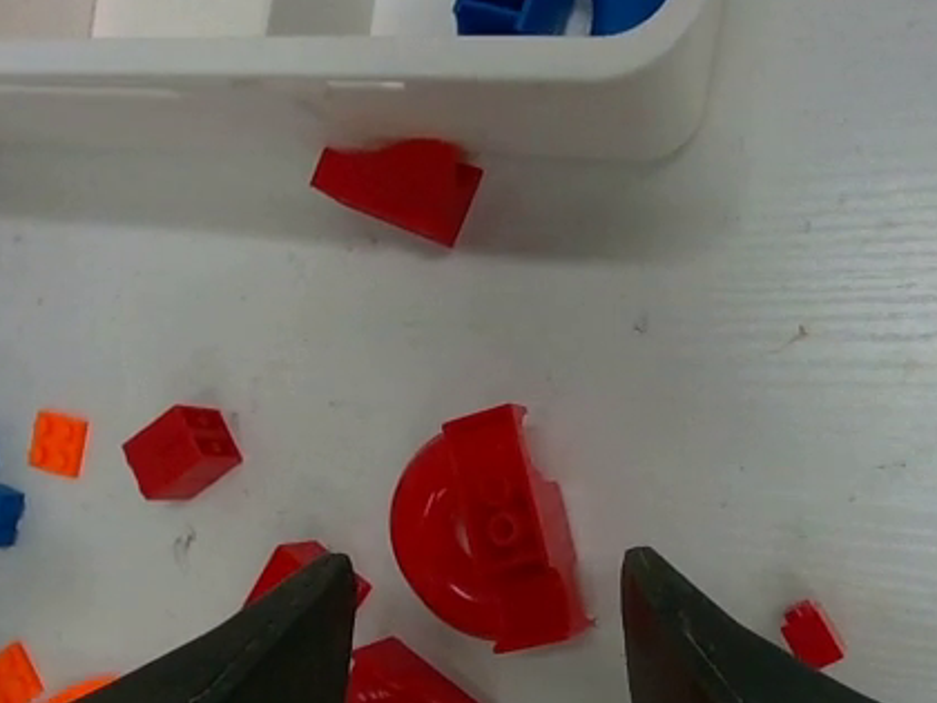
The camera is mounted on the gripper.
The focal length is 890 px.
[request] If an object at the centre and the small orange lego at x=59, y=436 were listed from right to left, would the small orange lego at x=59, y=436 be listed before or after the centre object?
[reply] After.
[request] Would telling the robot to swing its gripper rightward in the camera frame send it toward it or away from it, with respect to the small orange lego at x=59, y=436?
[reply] Away from it.
